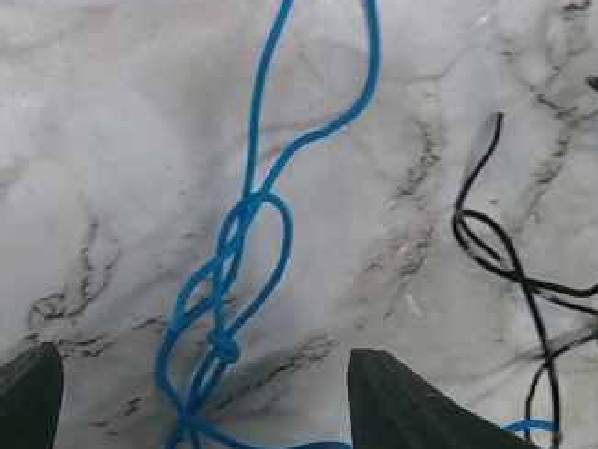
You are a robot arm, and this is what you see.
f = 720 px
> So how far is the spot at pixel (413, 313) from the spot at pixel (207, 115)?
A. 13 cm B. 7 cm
B.
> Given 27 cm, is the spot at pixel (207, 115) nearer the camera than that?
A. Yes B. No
A.
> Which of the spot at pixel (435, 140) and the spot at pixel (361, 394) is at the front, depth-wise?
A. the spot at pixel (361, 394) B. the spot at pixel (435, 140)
A.
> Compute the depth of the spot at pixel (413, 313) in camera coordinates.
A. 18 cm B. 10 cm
A.
